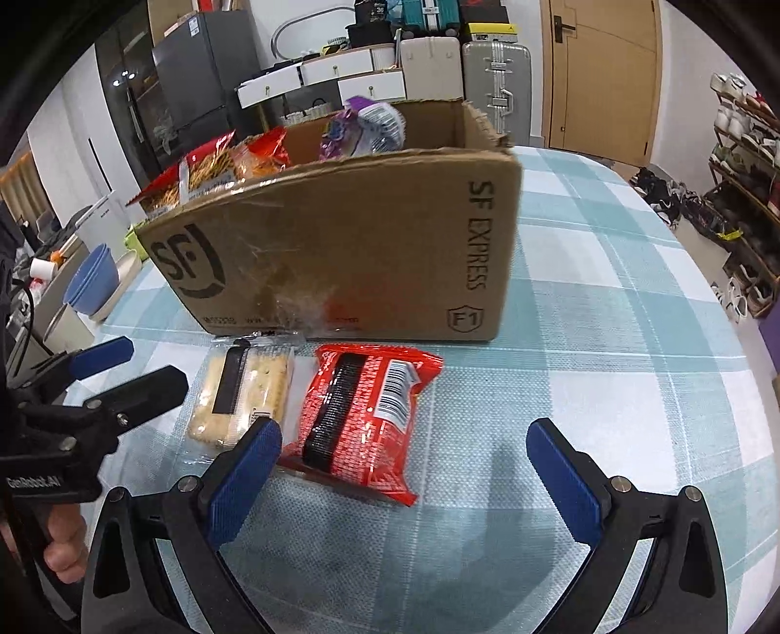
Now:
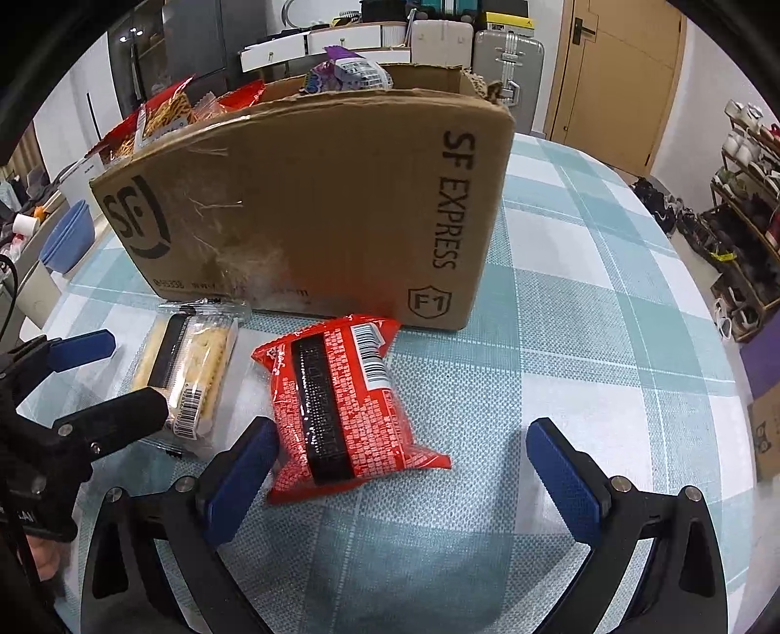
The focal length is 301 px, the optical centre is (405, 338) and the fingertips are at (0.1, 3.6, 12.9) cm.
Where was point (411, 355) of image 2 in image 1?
[453, 365]
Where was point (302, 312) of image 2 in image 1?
[354, 337]
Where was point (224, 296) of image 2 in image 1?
[278, 328]
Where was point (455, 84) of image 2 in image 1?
[459, 116]
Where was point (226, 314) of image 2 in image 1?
[283, 344]
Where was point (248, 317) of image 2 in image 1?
[302, 345]
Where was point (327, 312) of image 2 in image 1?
[377, 336]
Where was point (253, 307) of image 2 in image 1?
[306, 336]
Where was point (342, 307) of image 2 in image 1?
[390, 329]
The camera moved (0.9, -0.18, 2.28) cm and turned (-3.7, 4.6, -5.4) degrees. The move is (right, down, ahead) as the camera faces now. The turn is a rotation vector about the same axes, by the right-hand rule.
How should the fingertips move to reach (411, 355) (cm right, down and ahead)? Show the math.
Same point in image 1: (453, 365)
Lens distortion: small
With the camera's turn undone = (453, 365) rotated by (3.7, -4.6, 5.4) degrees = (427, 349)
Shift in x = 427 - 411 = 16 px
Pixels from centre = 427 - 405 = 22 px
Depth = (focal length · move right - pixels from centre · move ahead) / shift = (301 · 0.9 - 22 · 2.28) / 16 = (270.9 - 50.16) / 16 = 220.74 / 16 = 13.8 cm
Right of the camera = (x - centre x) · depth / focal length = (411 - 405) · 13.8 / 301 = 0.3 cm
Down from the camera = (y - centre y) · depth / focal length = (355 - 338) · 13.8 / 301 = 0.8 cm
From the fingertips = (right, down, depth) - fingertips = (0.3, 0.8, 13.8) - (0.1, 3.6, 12.9) = (0.2, -2.8, 0.9) cm
Between the fingers? no
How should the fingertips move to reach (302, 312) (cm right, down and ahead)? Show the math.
Same point in image 1: (354, 337)
Lens distortion: too large to triangulate
Depth by eye ≈ 14.3 cm
Right of the camera ≈ -5.1 cm
Down from the camera ≈ -1.3 cm
From the fingertips = (right, down, depth) - fingertips = (-5.1, -1.3, 14.3) - (0.1, 3.6, 12.9) = (-5.2, -4.9, 1.4) cm
Between the fingers? no
